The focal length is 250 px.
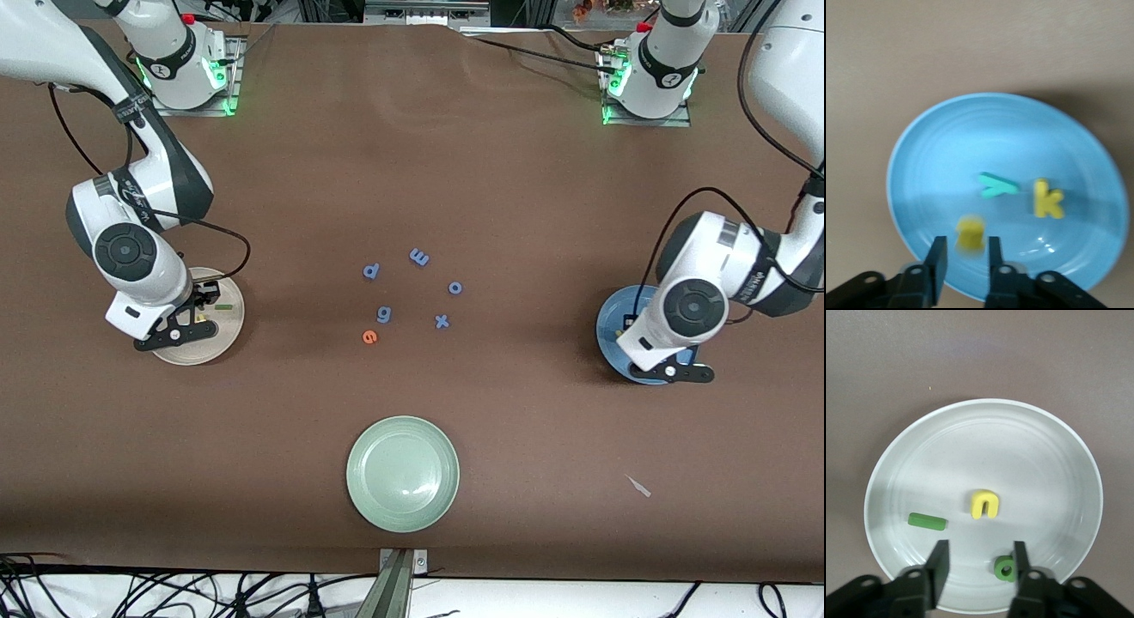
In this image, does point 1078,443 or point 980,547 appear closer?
point 1078,443

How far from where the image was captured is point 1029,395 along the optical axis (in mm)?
204

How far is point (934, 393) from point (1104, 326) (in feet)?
0.483

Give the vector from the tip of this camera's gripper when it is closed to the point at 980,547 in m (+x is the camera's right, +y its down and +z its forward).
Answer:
(-0.001, 0.020, 0.074)

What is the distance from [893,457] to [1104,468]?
7.39 inches

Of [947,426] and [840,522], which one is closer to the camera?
[947,426]

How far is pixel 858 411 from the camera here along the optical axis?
0.652 ft

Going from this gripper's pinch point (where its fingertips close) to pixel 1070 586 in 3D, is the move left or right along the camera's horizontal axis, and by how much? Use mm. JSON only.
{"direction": "right", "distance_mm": 37}

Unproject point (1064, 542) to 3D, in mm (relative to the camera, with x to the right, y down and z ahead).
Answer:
(82, 77, 235)

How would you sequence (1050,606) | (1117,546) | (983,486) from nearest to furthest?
(1050,606)
(983,486)
(1117,546)

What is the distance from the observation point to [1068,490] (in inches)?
8.67

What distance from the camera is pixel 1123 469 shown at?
230 millimetres

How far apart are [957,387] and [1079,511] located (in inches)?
6.06

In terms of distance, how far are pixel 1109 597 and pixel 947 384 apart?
0.567 feet

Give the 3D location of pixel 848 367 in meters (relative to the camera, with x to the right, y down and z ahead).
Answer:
(-0.096, -0.071, 0.189)

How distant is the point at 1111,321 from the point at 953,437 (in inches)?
6.22

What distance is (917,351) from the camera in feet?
0.620

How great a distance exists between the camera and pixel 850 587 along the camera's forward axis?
4.36 inches

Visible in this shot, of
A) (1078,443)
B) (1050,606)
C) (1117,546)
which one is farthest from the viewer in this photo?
(1117,546)

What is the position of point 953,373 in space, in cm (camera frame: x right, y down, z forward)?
(-2.0, -7.1, 19.5)

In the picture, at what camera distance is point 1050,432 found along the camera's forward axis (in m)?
0.197

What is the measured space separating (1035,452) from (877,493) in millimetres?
131

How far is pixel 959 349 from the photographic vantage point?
0.190m

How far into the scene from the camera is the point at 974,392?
0.200m

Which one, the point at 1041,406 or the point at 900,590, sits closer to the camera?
the point at 900,590

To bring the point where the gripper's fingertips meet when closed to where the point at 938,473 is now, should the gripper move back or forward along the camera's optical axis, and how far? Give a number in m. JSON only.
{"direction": "forward", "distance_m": 0.048}

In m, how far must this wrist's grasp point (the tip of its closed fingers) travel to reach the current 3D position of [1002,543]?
0.079
